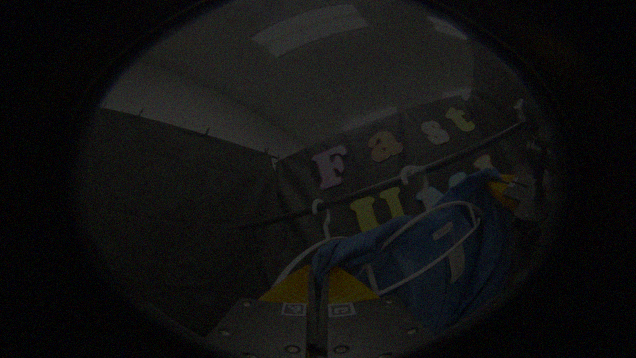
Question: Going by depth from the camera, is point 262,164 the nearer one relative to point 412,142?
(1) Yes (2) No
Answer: 2

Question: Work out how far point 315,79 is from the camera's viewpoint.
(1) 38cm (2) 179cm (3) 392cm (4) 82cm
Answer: 2

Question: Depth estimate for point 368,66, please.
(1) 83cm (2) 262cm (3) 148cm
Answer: 3

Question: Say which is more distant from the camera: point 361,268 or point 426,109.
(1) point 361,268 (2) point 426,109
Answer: 2

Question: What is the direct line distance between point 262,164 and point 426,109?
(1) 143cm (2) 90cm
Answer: 1

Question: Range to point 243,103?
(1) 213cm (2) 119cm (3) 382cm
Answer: 1

